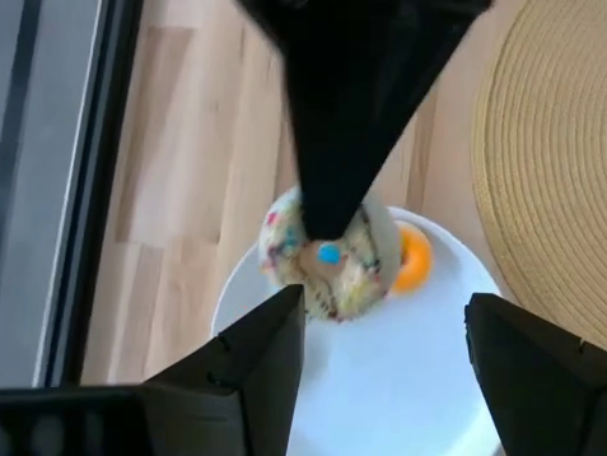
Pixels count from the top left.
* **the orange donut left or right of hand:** right
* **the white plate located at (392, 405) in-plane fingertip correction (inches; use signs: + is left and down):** [-0.6, 5.6]
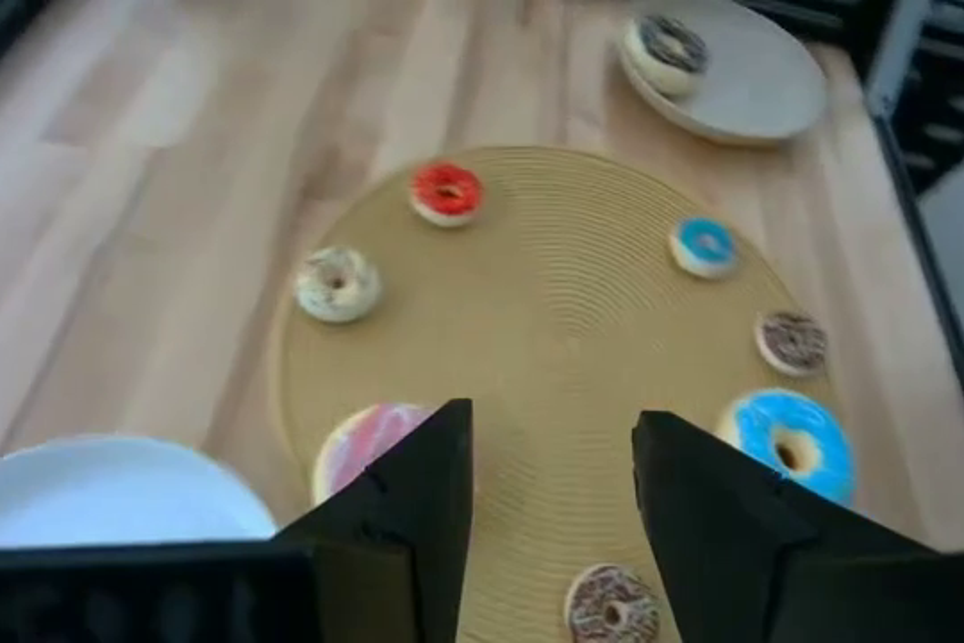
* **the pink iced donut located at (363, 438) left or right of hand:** left
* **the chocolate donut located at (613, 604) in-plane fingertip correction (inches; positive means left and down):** [-1.6, 6.7]
